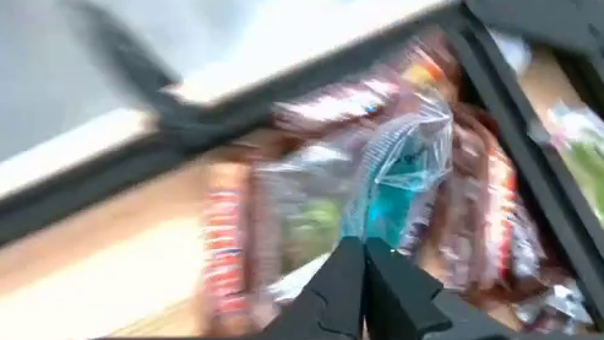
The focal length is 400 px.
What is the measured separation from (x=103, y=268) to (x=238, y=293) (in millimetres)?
83

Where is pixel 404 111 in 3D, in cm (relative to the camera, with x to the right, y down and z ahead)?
(4.7, -2.7, 17.9)

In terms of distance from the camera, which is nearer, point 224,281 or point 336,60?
point 224,281

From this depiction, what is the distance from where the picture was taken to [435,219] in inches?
7.05

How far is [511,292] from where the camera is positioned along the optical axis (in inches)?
6.82

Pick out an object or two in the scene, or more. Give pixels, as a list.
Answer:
- clear-and-teal wrapped candy (401,167)

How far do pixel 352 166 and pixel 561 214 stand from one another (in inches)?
3.82

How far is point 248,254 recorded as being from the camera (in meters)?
0.180

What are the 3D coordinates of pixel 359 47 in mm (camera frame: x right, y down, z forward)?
(29, -62, 201)

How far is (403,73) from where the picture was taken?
0.190 meters

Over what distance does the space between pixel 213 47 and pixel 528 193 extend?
0.658ft

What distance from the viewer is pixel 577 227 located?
0.169 meters

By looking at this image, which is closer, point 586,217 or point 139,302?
point 586,217

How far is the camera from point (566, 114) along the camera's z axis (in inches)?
6.86

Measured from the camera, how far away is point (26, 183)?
21.4cm

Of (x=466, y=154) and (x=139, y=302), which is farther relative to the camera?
(x=139, y=302)

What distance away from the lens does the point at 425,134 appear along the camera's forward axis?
169 mm

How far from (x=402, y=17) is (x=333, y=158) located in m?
0.083
